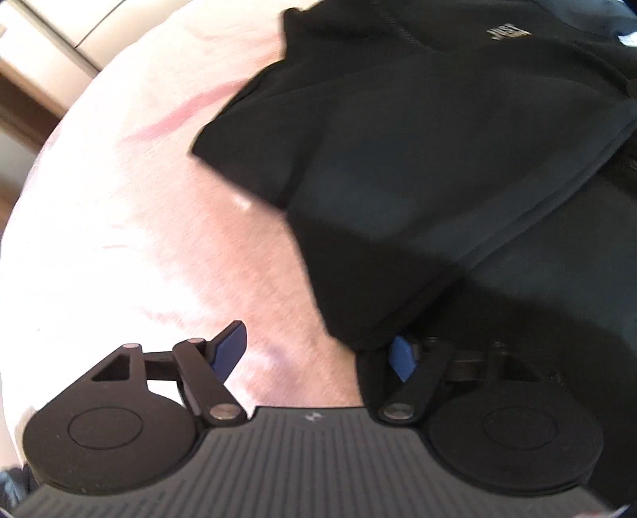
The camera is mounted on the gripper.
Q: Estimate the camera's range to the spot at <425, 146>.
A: 15.9 cm.
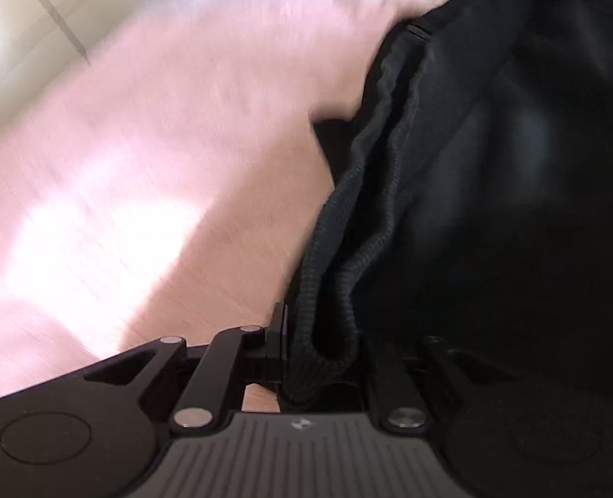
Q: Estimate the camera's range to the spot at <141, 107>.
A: 62.0 cm.
